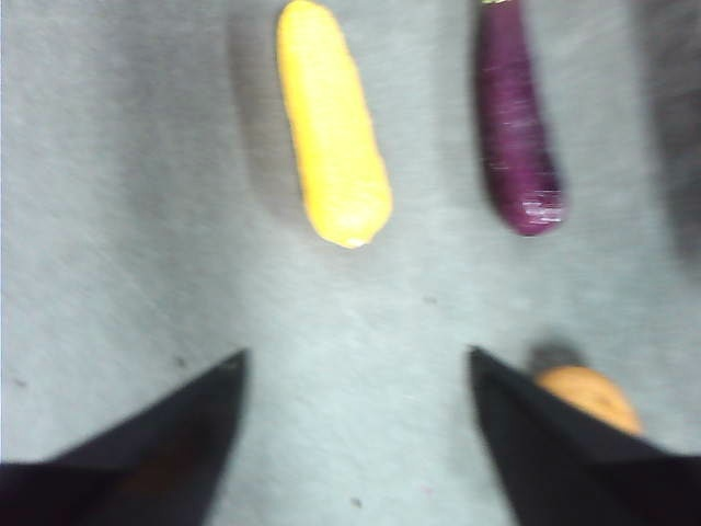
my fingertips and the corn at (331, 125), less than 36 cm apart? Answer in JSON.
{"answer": true}
